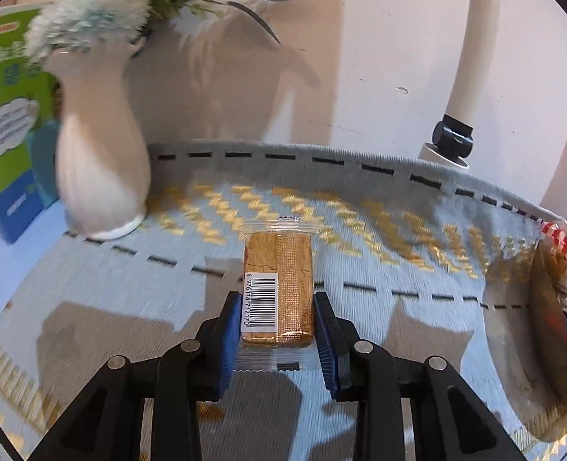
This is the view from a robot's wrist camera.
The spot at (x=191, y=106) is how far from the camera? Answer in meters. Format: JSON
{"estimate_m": 0.236}
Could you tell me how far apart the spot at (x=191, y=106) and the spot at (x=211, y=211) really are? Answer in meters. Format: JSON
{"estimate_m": 0.123}
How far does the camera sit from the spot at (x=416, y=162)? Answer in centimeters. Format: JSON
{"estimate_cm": 16.2}
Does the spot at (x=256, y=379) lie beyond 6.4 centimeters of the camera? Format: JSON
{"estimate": true}
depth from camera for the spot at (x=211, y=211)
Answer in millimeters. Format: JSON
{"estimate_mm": 226}
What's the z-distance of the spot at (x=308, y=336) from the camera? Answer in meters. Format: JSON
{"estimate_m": 0.102}
